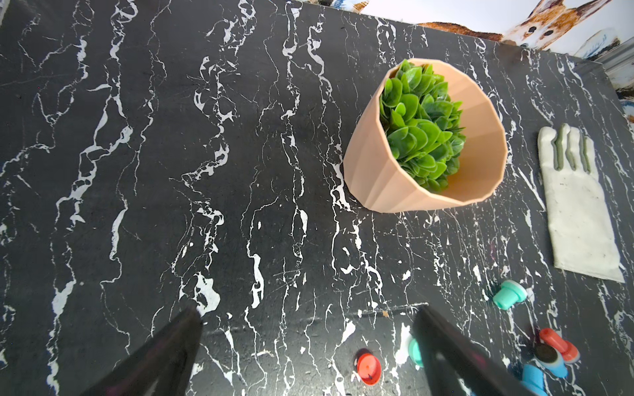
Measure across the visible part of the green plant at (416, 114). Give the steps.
True span ~ 10.1 cm
Endpoints: (391, 78), (456, 171)
Span in the image = sqrt((456 - 391)**2 + (171 - 78)**2) = 113 px
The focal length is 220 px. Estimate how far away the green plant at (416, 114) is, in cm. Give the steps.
Distance = focal length * true span / span in the image = 220 * 10.1 / 113 = 19.7 cm
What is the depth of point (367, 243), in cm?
27.9
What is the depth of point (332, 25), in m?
0.36
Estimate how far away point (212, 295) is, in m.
0.23
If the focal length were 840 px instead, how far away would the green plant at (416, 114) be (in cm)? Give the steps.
Distance = focal length * true span / span in the image = 840 * 10.1 / 113 = 75.1 cm
